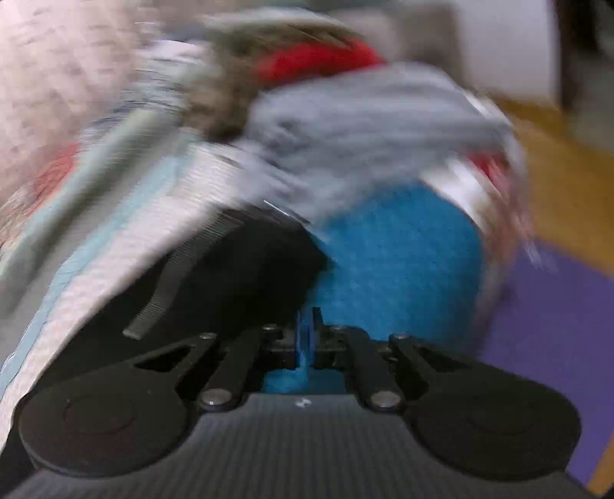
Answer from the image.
Operator: The spot at pixel [401, 38] is how far from the camera? I need it in cm. Leave out the unit.
Robot: 37.2
Operator: The spot at pixel [381, 246] and the spot at pixel [312, 22]: how much farther off is the second one? I need it in cm. Leave out the unit.
Robot: 9.2
Operator: Not the pixel distance, the real one: how far is the spot at pixel [312, 22] from the spot at pixel [63, 265]? I need it in cm. Leave out the unit.
Robot: 57.8
Operator: What's the depth to the spot at pixel [421, 51]? I need it in cm. Leave out the unit.
Robot: 41.8
